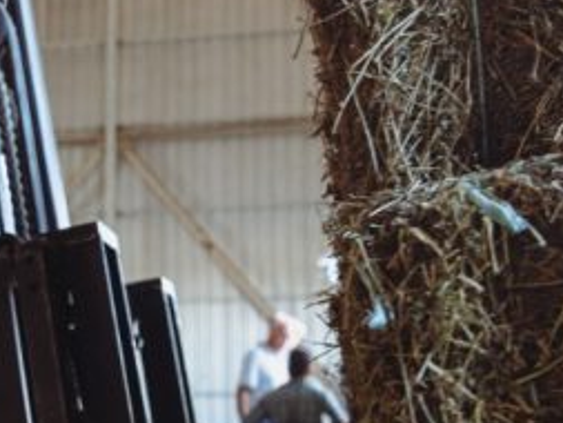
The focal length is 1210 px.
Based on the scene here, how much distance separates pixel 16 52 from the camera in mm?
3696

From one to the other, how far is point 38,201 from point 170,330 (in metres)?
0.58

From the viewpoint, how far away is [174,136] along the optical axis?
62.2 ft

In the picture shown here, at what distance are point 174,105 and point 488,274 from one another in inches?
666

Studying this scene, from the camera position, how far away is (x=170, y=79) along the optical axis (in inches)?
750

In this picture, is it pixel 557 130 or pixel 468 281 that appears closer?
pixel 468 281

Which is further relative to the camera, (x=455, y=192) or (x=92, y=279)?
(x=92, y=279)

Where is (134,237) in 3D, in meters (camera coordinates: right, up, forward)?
(-2.28, -0.39, 18.68)

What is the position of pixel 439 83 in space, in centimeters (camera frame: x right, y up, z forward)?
(33, 27, 268)

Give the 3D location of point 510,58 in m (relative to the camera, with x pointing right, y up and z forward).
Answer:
(0.50, 0.33, 2.79)

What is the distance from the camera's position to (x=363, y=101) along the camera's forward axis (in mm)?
2605

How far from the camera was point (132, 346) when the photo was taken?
2892 millimetres

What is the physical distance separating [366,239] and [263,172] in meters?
16.5

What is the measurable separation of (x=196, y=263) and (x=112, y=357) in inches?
626

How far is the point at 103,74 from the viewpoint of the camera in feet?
62.8

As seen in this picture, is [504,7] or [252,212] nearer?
[504,7]

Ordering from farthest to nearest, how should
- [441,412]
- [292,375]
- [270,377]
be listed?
[270,377] > [292,375] > [441,412]

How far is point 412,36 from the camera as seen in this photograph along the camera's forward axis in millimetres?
2675

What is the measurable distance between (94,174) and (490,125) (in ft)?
54.4

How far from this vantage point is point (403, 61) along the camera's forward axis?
2639 mm

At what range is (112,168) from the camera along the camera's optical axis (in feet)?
61.7

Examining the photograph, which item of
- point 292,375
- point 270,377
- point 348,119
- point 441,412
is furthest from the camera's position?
point 270,377

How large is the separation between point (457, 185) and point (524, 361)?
13.7 inches
